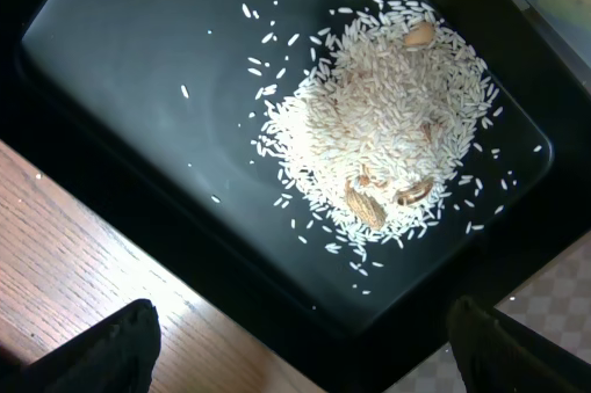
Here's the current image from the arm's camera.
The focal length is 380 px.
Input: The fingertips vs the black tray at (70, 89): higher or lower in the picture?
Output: lower
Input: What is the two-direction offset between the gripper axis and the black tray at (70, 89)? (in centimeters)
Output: left by 11.9 and up by 3.1
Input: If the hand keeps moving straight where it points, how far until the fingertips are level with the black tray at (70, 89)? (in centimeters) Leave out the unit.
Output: 12.4
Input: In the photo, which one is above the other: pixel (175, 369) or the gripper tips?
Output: the gripper tips
